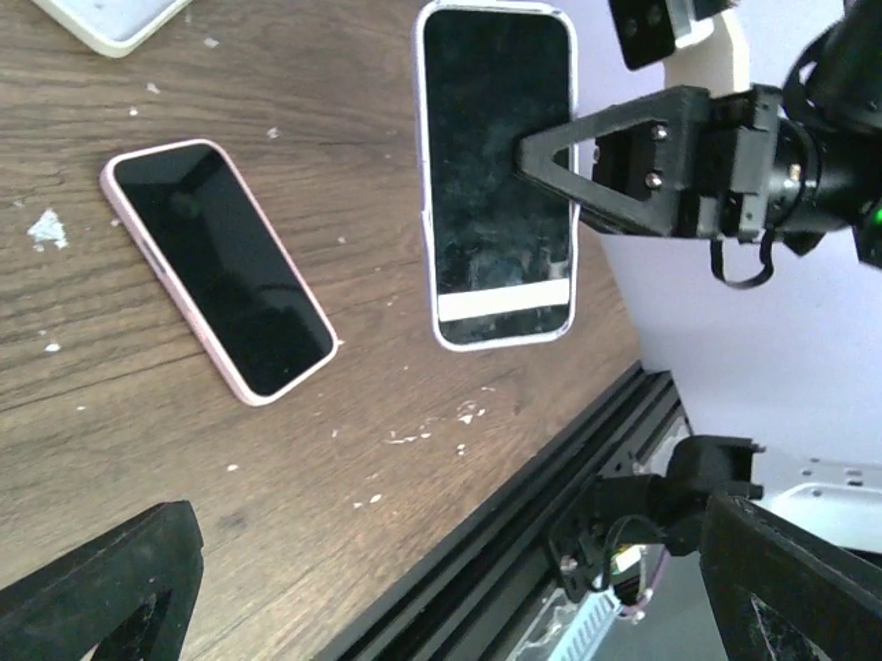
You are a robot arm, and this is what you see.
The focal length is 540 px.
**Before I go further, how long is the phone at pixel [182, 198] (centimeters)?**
15.2 cm or so.

